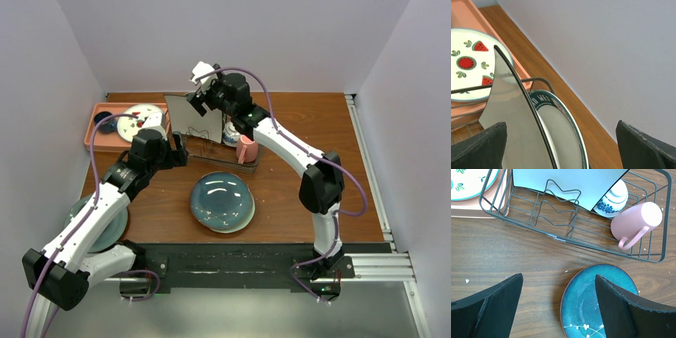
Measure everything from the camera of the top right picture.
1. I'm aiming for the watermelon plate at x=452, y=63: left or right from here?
left
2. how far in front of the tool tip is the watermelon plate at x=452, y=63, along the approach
~25.6 centimetres
